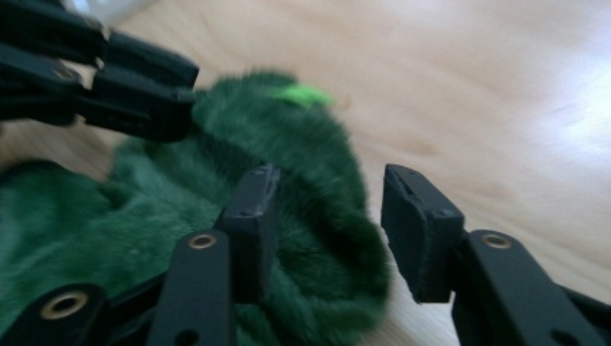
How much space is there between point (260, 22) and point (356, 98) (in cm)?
10.0

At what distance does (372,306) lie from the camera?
0.322 feet

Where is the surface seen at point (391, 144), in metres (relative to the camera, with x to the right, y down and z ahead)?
(0.044, -0.014, 0.158)

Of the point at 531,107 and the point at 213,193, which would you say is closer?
the point at 213,193

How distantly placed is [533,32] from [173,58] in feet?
0.69

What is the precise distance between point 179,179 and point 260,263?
8.3 centimetres

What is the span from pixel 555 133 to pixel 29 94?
219 mm

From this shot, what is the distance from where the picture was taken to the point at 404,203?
0.08 m

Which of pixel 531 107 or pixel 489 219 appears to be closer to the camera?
pixel 489 219

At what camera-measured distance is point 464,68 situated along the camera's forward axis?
0.590 ft

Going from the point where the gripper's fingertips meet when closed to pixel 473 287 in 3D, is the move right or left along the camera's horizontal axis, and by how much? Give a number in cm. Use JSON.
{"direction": "right", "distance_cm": 2.5}

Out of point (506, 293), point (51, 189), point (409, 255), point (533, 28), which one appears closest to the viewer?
point (506, 293)

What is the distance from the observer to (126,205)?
133 mm

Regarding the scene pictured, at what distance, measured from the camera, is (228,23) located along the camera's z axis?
225 millimetres

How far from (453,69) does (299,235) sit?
5.52 inches

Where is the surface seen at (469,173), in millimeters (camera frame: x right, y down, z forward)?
(77, 1, 146)

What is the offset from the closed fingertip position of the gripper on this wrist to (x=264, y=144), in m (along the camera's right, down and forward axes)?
(-0.024, -0.017, 0.008)

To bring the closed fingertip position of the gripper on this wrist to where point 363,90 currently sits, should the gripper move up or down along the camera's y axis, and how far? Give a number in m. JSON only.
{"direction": "up", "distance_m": 0.054}

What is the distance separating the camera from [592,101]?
0.16m

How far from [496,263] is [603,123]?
14.9 cm

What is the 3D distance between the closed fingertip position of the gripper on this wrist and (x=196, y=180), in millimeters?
59

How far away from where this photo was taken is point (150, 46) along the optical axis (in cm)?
14.6

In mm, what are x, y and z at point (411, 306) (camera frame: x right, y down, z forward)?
(39, 49, 115)

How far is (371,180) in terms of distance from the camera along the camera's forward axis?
0.488 feet

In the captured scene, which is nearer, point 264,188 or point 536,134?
point 264,188

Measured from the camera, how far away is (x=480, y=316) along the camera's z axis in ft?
0.20

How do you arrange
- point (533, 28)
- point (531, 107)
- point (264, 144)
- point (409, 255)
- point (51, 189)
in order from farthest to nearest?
1. point (533, 28)
2. point (531, 107)
3. point (51, 189)
4. point (264, 144)
5. point (409, 255)
